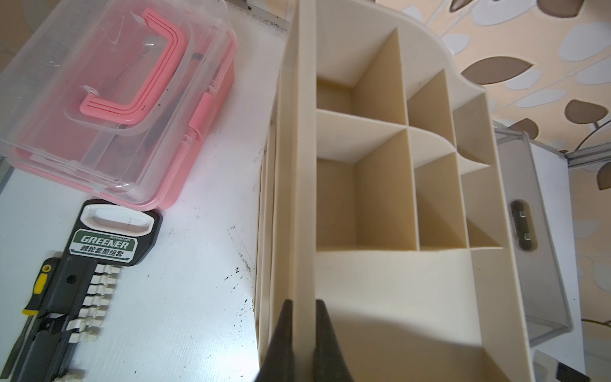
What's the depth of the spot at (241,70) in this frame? About 15.2 in
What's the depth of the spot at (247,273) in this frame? About 12.9 in
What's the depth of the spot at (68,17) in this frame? About 8.3 in
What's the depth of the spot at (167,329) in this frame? About 11.4 in
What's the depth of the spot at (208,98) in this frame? About 10.9 in
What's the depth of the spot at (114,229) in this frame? About 11.2 in
